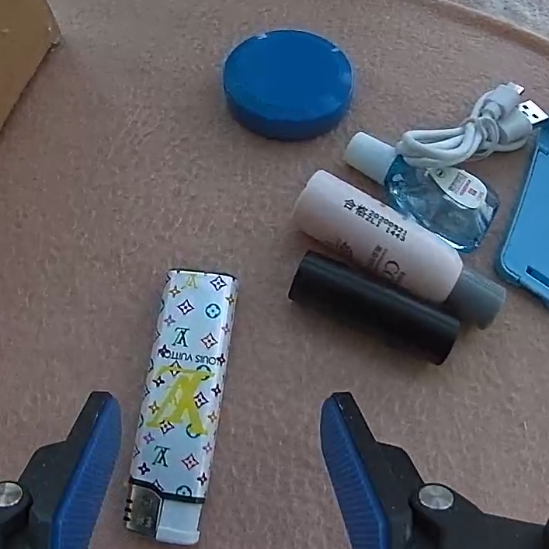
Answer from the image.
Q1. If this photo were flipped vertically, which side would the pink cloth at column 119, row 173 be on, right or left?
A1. Left

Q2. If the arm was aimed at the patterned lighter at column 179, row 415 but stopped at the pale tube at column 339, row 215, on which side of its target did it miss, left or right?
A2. Right

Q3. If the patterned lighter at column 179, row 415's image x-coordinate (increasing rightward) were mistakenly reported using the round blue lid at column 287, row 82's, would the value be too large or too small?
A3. Too large

